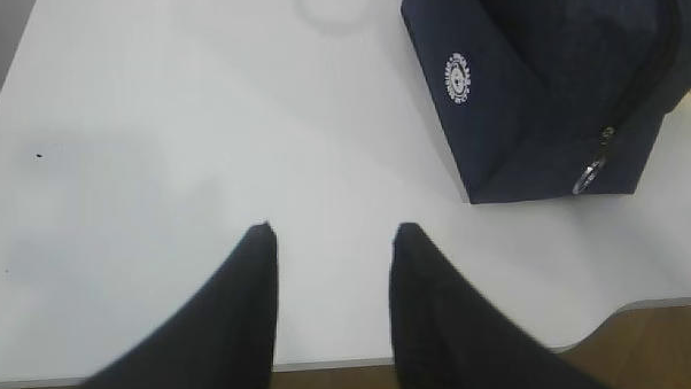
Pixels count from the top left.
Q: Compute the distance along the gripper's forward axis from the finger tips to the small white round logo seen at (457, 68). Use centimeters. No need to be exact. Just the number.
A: 26
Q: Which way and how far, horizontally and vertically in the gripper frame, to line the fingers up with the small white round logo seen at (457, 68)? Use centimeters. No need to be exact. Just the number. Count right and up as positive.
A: (8, -3)
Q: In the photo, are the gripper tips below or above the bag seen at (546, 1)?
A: below
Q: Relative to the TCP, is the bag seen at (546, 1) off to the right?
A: yes
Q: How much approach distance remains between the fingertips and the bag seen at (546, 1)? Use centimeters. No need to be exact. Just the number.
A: 18
